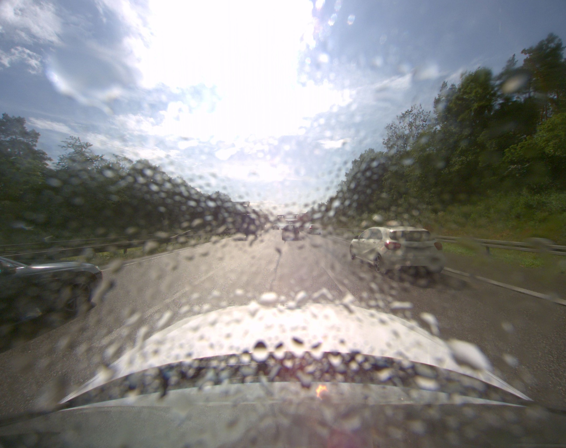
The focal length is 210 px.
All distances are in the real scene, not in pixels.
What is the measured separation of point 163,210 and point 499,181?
6130cm

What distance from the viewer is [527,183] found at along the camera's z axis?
48.5ft

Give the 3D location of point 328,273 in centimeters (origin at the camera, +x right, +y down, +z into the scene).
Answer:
(126, 154, 648)

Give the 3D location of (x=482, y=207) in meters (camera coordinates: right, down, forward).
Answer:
(14.05, -1.06, 15.24)

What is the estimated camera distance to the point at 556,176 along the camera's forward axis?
15116 millimetres

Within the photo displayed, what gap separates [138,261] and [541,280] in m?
13.4

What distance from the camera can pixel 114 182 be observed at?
38585 millimetres

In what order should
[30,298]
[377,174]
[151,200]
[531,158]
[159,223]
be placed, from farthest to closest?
[159,223] > [151,200] > [377,174] > [531,158] > [30,298]

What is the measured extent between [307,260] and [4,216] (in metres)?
39.1

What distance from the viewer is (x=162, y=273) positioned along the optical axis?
22.3 feet

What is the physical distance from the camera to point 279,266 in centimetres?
771

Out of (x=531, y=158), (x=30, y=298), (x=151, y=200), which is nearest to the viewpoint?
(x=30, y=298)

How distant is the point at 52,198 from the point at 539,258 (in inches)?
2109

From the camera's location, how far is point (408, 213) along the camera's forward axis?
2533 cm

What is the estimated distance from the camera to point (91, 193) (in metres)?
39.8

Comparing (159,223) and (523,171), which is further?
(159,223)

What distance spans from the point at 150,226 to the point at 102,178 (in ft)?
56.3

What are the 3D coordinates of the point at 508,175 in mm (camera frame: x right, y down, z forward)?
(16242, -3416, 15523)

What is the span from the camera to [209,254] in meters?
11.2

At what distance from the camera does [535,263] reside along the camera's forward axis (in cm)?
723

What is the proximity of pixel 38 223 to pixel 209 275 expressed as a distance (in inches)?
1533

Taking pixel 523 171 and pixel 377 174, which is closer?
pixel 523 171
